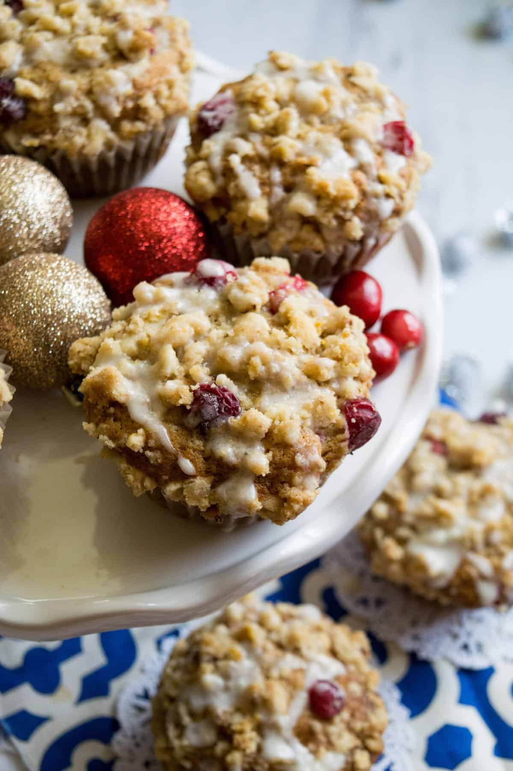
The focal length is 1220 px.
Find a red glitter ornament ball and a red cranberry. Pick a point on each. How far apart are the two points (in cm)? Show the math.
Red glitter ornament ball: at (142, 240), depth ≈ 35.8 cm
Red cranberry: at (359, 296), depth ≈ 37.9 cm
Offset across the image ≈ 6.7 cm
Depth offset = 37.9 - 35.8 = 2.1 cm
Distance = √(offset across the image² + depth offset²) = √(6.7² + 2.1²) = 7.0 cm
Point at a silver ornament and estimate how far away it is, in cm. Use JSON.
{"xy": [462, 380], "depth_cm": 51.0}
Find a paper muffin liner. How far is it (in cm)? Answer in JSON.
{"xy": [302, 258], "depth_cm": 37.4}
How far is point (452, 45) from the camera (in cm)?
58.8
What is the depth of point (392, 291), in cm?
39.9
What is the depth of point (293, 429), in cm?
32.0
